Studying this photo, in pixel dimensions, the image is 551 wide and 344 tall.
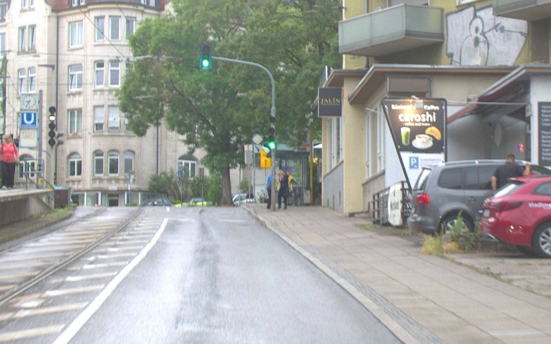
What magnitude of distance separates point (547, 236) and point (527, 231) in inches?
13.4

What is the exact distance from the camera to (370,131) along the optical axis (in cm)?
4759

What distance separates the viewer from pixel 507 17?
42.2m

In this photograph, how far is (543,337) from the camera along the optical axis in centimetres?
1265

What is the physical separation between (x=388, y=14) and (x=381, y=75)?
4068mm

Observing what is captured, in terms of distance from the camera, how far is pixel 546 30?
1600 inches

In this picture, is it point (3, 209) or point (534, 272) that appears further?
point (3, 209)

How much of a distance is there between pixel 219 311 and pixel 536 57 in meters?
27.8

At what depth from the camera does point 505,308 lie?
50.2 ft

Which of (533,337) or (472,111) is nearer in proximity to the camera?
(533,337)

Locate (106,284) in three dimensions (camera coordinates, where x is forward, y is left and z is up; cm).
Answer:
(1784, 215, -143)

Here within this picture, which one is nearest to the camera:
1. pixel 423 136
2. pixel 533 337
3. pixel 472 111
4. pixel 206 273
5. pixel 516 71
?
pixel 533 337

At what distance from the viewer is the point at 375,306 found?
15.9 m

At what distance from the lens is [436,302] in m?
16.1

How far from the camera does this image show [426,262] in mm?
22688

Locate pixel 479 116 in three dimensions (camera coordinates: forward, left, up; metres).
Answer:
(40.39, -5.87, 1.58)

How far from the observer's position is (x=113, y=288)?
17.2m

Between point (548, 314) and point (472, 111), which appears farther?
point (472, 111)

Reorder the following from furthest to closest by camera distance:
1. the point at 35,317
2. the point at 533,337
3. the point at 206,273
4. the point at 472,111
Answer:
1. the point at 472,111
2. the point at 206,273
3. the point at 35,317
4. the point at 533,337

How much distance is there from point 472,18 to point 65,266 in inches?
1011

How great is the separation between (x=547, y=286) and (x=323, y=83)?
39023 mm

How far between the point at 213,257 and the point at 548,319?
10286mm

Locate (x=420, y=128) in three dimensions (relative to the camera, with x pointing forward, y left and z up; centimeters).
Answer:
(3256, -336, 101)
